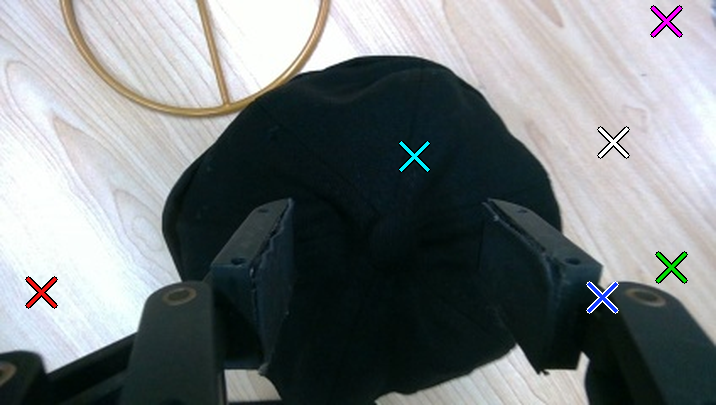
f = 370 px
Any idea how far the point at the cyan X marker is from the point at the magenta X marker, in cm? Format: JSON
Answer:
{"estimate_cm": 22.5}
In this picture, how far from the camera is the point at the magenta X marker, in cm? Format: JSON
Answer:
{"estimate_cm": 22.8}
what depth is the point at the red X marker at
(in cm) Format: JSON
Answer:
{"estimate_cm": 21.8}
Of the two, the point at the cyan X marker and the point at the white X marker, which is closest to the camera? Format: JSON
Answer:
{"estimate": "point at the cyan X marker"}
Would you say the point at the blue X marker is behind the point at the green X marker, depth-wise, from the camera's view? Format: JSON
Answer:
{"estimate": false}
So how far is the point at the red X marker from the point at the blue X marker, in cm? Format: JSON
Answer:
{"estimate_cm": 28.1}
